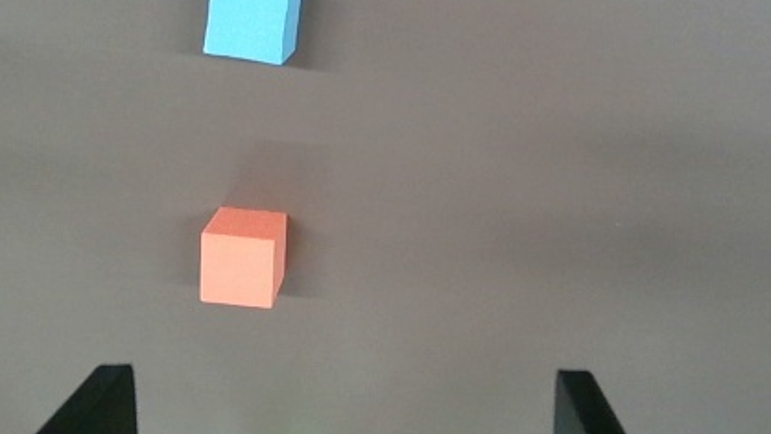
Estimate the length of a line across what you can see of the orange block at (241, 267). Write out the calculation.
Physical span ≈ 8.2 cm
Edge pixels: (238, 304), (247, 209)
Span in pixels = √((247 - 238)² + (304 - 209)²) = 95 px
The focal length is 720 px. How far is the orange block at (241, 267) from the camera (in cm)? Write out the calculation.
Depth = focal length · physical span / span in pixels = 720 · 8.2 / 95 = 62.1 cm
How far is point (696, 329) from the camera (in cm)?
66.0
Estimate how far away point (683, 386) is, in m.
0.677
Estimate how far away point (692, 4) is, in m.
0.578
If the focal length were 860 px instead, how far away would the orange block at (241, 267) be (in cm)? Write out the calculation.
Depth = focal length · physical span / span in pixels = 860 · 8.2 / 95 = 74.2 cm
